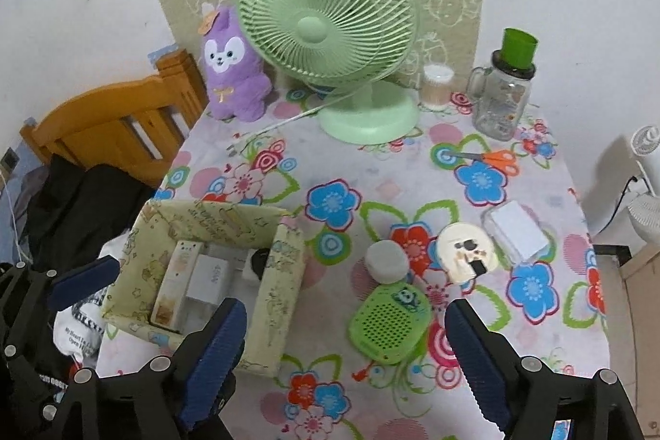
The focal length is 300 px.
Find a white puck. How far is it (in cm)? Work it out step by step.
Pixel: (387, 262)
Edge pixels: (377, 242), (396, 281)
Apparent size = √((396 - 377)² + (281 - 242)²) = 43 px
Actual size ≈ 5.1 cm
Distance from the camera = focal length · actual size / apparent size = 300 · 5.1 / 43 = 35.6 cm
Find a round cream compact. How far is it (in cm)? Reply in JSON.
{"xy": [468, 255], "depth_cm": 33.4}
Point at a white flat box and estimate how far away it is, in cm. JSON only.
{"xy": [518, 229], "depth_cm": 32.0}
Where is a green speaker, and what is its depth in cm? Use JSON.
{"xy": [390, 320], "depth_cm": 30.4}
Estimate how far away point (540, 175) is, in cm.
39.7
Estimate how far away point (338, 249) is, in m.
0.362
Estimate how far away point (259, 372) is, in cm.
24.2
